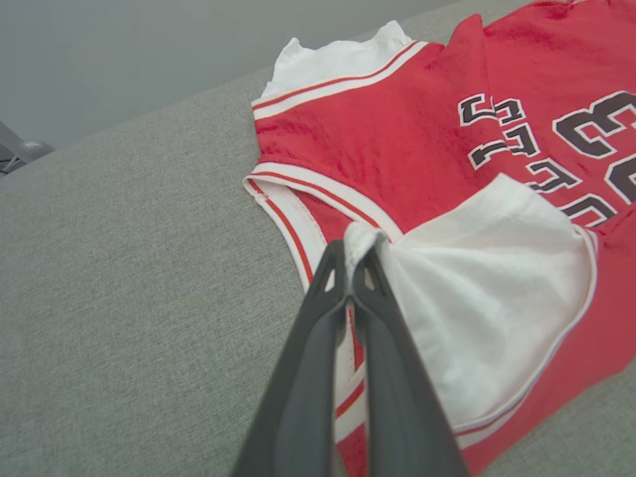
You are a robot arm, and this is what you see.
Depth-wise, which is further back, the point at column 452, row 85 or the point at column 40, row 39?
The point at column 40, row 39.
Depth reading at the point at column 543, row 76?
239 mm.
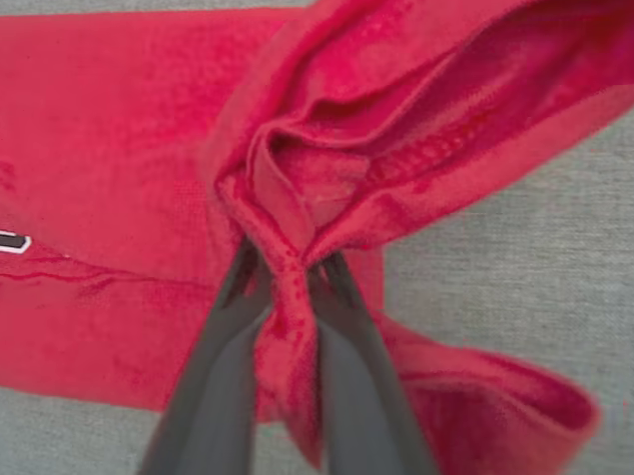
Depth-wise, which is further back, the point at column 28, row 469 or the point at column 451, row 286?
The point at column 28, row 469.
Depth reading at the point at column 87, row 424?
191 mm.
